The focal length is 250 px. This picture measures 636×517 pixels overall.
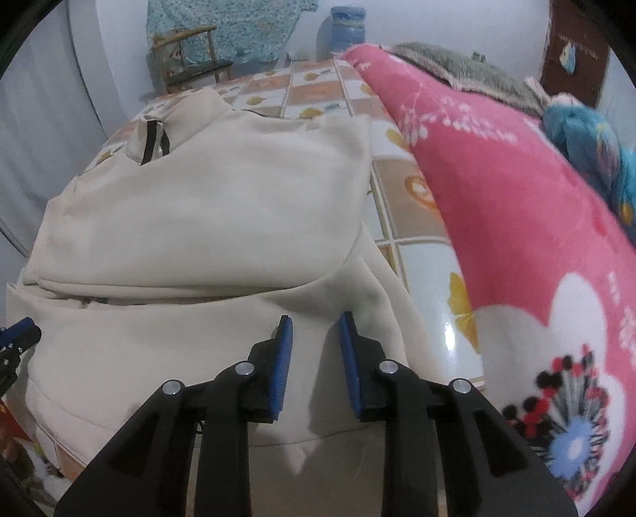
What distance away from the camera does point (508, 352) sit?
105 mm

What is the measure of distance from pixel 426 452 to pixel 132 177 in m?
0.29

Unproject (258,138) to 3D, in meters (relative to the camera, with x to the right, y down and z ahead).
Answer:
(-0.055, -0.122, 0.214)

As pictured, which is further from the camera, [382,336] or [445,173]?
[445,173]

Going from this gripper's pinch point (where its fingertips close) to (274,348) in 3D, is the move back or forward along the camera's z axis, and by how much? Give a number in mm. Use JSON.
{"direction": "back", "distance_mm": 36}

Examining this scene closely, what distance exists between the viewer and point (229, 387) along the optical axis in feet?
0.23

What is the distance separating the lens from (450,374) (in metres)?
0.10

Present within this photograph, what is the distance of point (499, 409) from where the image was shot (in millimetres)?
93

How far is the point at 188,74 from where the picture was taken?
1.00m

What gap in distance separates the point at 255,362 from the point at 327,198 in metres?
0.12

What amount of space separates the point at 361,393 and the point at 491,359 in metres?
0.10

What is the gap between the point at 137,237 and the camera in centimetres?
16.7

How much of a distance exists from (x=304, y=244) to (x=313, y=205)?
0.117ft

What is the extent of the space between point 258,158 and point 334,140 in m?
0.07

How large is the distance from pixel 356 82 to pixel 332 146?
0.28 meters

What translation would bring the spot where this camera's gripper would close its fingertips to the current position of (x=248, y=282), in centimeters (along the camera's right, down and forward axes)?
(-3.8, -2.6, 0.2)

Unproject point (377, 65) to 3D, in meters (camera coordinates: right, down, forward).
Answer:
(0.135, -0.424, 0.389)

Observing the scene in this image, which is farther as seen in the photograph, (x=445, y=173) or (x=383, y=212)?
(x=445, y=173)

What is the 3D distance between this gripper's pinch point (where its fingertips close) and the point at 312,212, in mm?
72

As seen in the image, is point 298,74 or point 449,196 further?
point 298,74

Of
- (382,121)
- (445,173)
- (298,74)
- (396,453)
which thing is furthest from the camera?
(298,74)

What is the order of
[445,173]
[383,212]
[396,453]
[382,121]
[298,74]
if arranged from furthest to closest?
[298,74] > [382,121] > [445,173] > [383,212] > [396,453]

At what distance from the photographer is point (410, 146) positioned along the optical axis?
0.24m

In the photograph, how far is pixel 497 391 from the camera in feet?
0.33

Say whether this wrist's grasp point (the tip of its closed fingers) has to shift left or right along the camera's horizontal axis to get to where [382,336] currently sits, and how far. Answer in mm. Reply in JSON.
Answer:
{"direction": "right", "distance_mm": 29}

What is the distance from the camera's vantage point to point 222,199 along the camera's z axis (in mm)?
178

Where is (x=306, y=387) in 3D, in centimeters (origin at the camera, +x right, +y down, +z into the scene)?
(-0.4, 6.0, 10.6)
